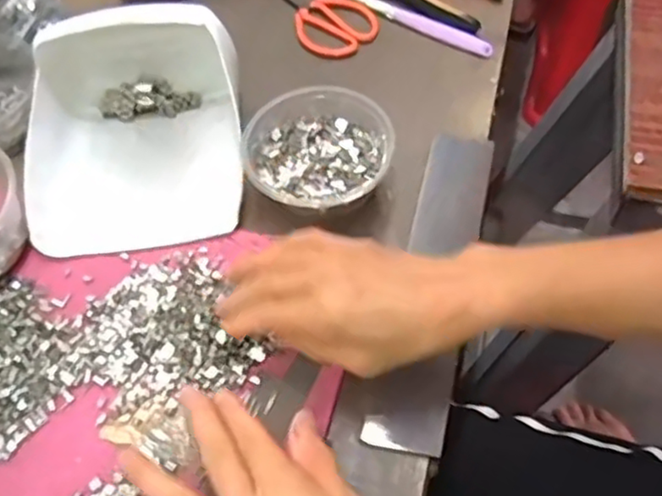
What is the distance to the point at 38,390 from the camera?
1.411 feet

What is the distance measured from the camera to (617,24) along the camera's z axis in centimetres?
69.0

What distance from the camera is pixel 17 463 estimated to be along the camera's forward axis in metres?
0.412

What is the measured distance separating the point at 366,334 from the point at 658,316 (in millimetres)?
166

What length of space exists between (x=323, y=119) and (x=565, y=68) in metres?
1.005

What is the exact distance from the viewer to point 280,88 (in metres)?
0.574

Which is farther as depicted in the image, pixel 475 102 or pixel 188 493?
pixel 475 102

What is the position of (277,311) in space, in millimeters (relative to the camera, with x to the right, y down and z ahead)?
(-30, 35, 375)

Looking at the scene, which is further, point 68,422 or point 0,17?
point 0,17

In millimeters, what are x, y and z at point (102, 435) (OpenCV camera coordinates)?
(-136, 113, 416)

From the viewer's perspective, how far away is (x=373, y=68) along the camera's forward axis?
57.5 cm

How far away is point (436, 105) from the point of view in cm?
56.1

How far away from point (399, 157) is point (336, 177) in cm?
9.4

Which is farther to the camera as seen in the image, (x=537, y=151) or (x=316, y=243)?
(x=537, y=151)

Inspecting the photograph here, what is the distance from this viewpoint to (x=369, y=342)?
1.175ft

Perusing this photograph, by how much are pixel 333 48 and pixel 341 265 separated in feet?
0.932

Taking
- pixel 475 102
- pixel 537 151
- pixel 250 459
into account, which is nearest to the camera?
pixel 250 459

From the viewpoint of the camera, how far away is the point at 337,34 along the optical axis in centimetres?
59.4

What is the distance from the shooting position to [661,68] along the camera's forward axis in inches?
23.29

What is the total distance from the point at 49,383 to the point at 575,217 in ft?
3.058

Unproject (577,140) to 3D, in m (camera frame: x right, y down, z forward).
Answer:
(0.328, -0.142, 0.850)

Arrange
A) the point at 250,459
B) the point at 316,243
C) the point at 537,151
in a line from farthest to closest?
the point at 537,151 > the point at 316,243 > the point at 250,459

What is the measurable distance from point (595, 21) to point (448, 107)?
834 millimetres
